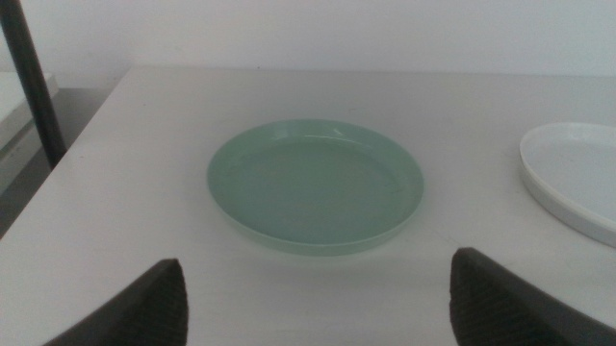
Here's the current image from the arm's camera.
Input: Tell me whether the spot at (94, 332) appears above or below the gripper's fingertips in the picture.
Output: below
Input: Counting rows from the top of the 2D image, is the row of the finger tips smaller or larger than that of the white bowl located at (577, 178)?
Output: larger
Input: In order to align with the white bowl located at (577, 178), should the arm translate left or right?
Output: right
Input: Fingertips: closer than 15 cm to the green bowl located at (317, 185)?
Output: no
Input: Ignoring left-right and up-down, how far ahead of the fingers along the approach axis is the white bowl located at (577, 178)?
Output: 10.6 in
